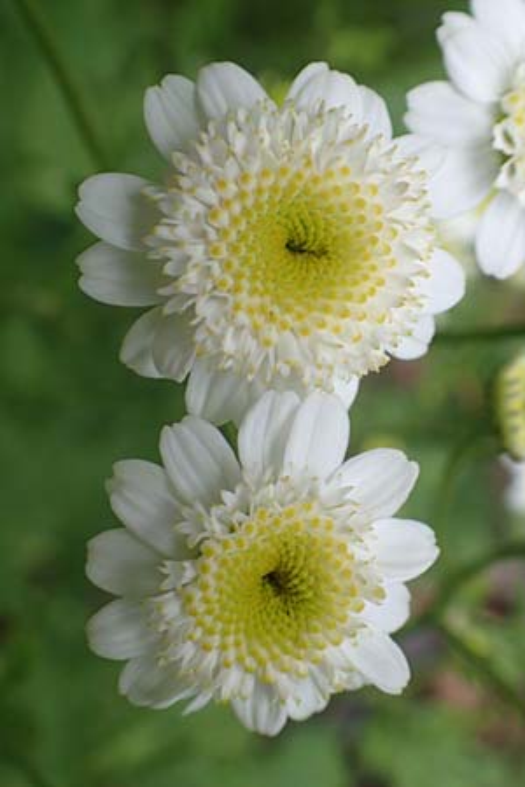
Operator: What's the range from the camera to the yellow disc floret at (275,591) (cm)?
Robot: 10.2 centimeters
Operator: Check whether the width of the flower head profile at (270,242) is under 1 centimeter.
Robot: nope
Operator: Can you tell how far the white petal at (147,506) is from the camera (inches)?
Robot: 4.0 inches
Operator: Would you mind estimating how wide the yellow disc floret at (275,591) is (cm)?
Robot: 1.1 centimeters
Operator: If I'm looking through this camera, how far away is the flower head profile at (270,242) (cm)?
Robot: 10.0 centimeters
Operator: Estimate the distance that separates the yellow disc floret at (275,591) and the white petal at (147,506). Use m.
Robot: 0.009 meters
